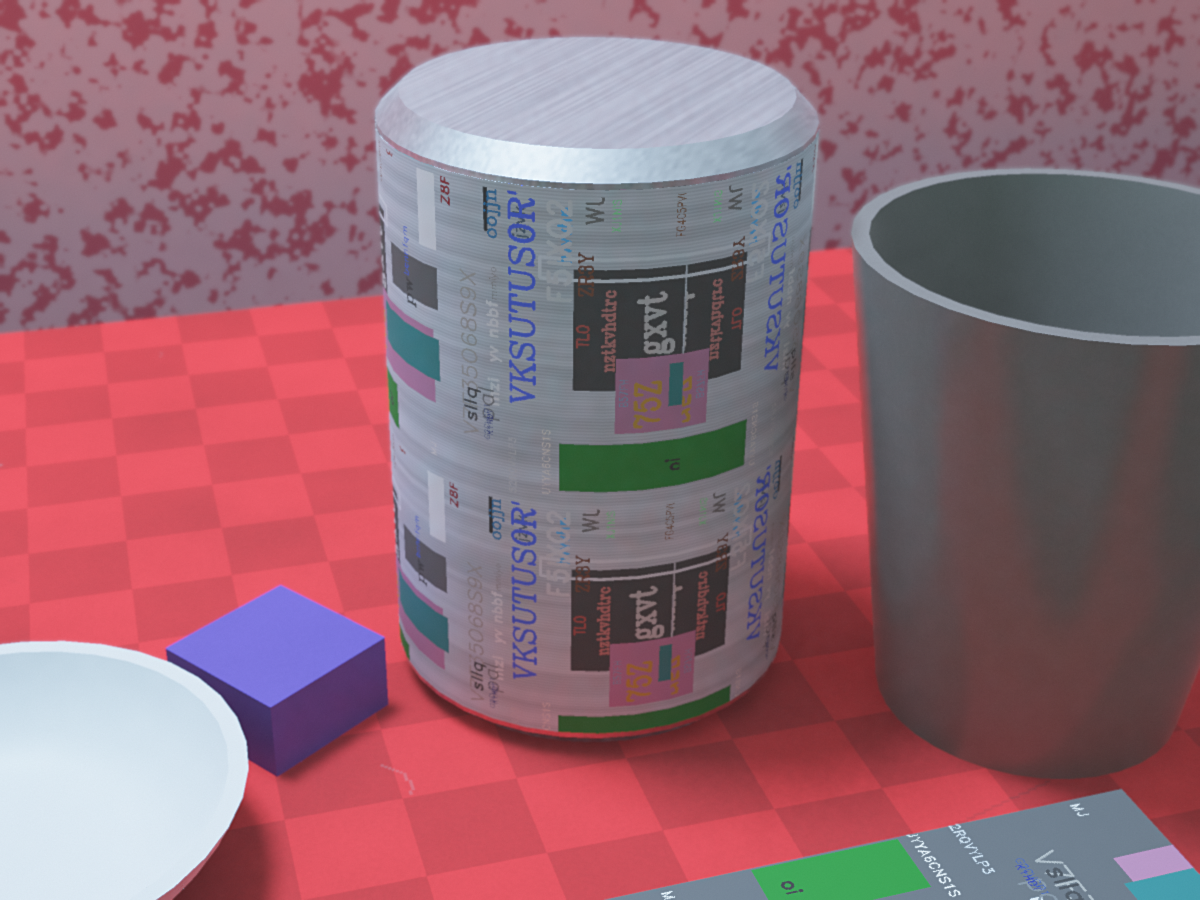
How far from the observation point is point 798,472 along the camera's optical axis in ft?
1.31

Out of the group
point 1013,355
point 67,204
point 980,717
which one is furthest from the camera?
point 67,204

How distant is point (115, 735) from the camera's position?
29.3cm

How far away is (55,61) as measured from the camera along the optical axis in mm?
513

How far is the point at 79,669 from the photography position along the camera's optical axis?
0.975 feet

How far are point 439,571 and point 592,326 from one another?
5.9cm

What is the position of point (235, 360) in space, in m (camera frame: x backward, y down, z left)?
(-0.448, -0.023, 0.095)

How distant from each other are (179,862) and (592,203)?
0.11 m

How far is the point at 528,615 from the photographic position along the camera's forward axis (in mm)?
292

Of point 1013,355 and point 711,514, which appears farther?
point 711,514

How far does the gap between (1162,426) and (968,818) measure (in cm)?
7.7

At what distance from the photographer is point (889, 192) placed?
12.02 inches

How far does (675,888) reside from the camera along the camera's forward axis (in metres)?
0.23

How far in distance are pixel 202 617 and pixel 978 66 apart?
0.38 meters

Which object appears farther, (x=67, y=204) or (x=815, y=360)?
(x=67, y=204)

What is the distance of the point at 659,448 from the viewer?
0.908ft

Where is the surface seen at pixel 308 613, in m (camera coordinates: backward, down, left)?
(-0.316, 0.030, 0.054)
